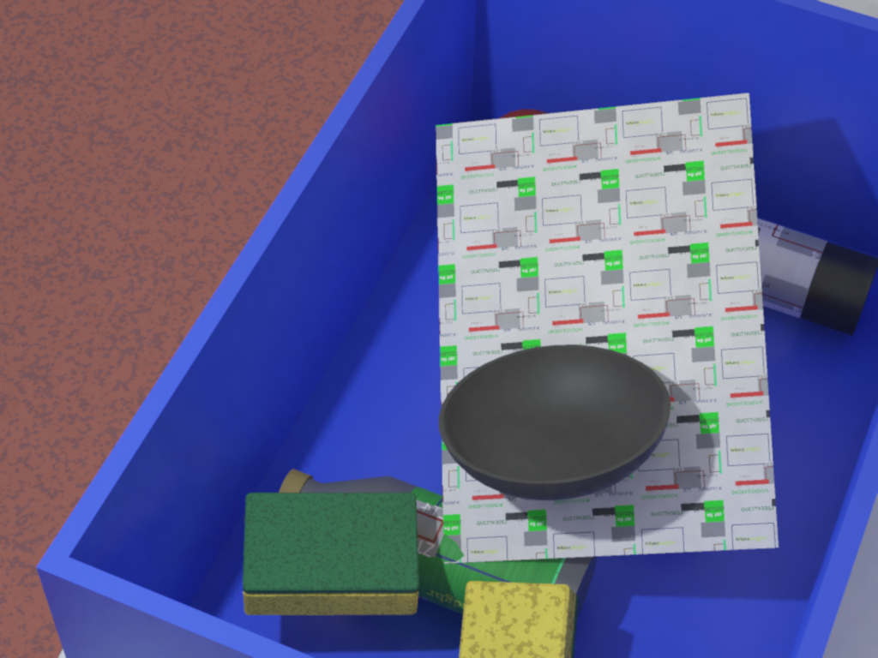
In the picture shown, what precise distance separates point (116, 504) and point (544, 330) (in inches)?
12.31

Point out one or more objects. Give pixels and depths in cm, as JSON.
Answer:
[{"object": "bowl", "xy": [555, 421], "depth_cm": 114.0}]

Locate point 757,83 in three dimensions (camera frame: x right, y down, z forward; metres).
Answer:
(0.230, -0.177, 1.296)

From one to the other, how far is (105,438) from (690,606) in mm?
1047

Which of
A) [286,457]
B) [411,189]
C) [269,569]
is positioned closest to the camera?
[269,569]

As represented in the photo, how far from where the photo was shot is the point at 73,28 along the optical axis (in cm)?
248.4

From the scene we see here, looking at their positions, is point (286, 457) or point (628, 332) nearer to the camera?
point (628, 332)

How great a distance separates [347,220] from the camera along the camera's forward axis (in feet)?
4.035

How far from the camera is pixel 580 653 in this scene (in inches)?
46.16

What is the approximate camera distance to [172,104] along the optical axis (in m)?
2.402

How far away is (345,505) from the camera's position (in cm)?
111.7

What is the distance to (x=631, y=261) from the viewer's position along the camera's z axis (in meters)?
1.162

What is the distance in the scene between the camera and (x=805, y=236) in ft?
4.322

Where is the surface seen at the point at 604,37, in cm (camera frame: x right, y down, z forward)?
(12.2, -21.5, 132.4)

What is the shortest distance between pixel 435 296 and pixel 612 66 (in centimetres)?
21.7

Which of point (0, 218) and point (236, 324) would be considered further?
point (0, 218)

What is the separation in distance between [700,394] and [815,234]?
31.0cm

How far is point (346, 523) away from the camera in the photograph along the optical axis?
111.0 cm
